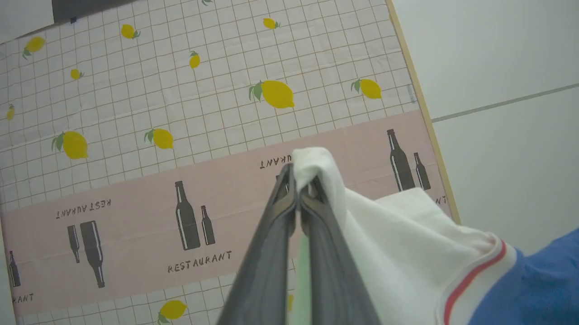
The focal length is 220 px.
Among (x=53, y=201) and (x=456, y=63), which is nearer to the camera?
(x=53, y=201)

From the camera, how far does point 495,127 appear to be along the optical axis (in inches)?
32.74

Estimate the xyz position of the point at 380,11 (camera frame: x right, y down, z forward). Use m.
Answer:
(0.283, -0.436, 0.655)

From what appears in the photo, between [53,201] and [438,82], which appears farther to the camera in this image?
[438,82]

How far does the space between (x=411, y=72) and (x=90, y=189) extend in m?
0.976

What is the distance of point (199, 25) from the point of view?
651 mm

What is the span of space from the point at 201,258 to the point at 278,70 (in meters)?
0.561

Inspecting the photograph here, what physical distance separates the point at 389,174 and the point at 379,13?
483 mm

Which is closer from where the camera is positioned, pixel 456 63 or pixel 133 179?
pixel 133 179

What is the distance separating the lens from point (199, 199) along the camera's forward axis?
59.8cm

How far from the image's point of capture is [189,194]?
1.966ft

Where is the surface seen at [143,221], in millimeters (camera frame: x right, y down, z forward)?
(-390, 182, 591)

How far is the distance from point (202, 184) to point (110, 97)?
377mm

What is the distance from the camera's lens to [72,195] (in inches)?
23.49

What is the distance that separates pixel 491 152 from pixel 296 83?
0.800 metres

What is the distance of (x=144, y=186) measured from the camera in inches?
23.66

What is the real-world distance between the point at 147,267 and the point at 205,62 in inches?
23.22

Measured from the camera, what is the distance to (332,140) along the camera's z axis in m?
0.618

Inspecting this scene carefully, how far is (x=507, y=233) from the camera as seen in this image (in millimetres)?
760

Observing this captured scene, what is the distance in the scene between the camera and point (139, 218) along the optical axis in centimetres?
59.1

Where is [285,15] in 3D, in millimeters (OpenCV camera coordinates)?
(-6, -418, 653)
